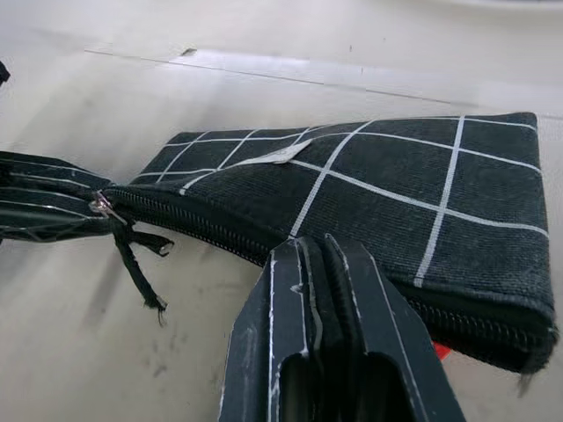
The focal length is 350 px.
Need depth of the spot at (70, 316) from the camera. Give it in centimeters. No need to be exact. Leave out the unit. 20
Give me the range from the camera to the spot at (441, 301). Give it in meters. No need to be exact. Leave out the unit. 0.08
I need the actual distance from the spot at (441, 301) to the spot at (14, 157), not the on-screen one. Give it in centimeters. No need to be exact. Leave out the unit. 18
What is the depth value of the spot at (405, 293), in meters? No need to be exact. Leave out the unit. 0.09
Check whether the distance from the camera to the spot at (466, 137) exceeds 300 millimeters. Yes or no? No
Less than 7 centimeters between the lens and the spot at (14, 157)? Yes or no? No
